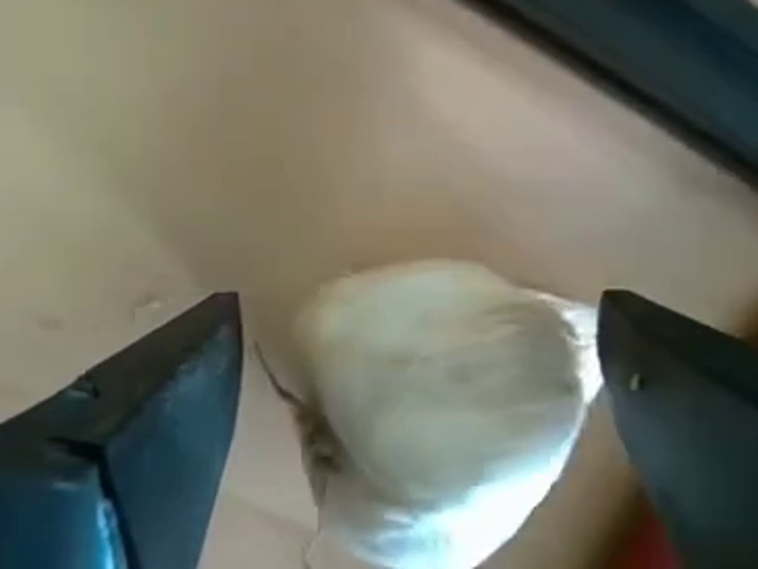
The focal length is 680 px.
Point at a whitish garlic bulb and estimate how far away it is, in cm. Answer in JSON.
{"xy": [445, 358], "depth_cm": 9.9}
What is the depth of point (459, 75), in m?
0.123
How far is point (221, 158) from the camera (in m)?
0.119
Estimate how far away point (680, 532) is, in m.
0.084
